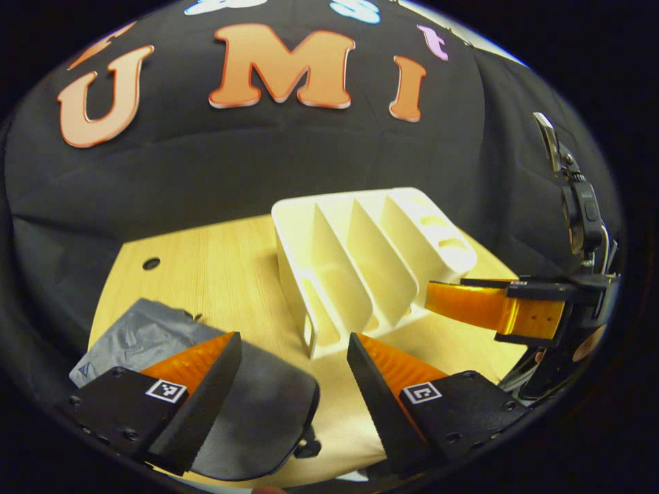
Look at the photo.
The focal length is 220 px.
1. between the wooden table @ column 211, row 274 and the surface at column 303, row 299 which is further from camera
wooden table @ column 211, row 274
2. I need to know which of the surface at column 160, row 138 and the schoolbag @ column 156, row 339 is farther from the camera.
surface at column 160, row 138
3. Estimate how far from the lens the surface at column 189, row 209 is. (Unit: centimetres)
56.2
4. Seen from the camera, which is farther off, the surface at column 204, row 383 or the surface at column 349, row 322?
surface at column 349, row 322
5. How far from the camera would you say the surface at column 411, row 147 is in centimetres?
68.4
